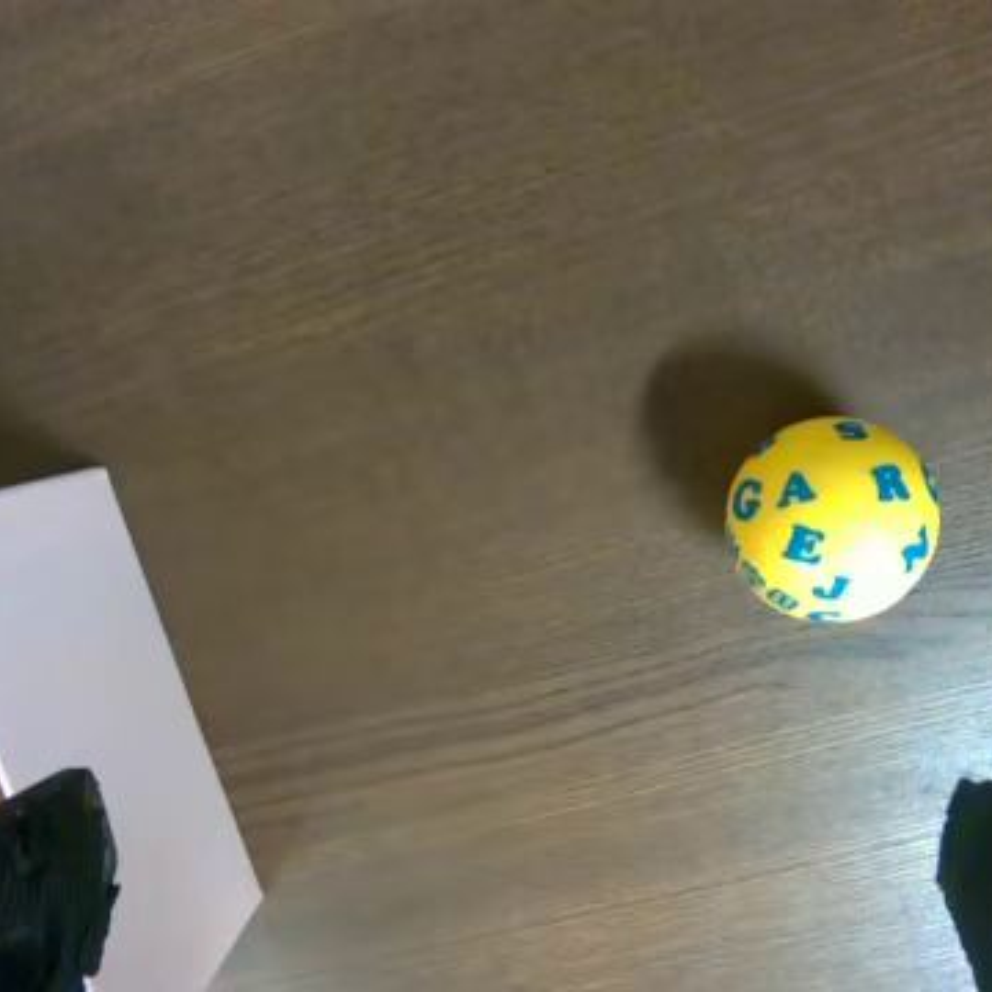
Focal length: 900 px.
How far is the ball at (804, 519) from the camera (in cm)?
26.6
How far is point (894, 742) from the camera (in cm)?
33.6
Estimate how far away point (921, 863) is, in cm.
34.2
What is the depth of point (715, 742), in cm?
34.0
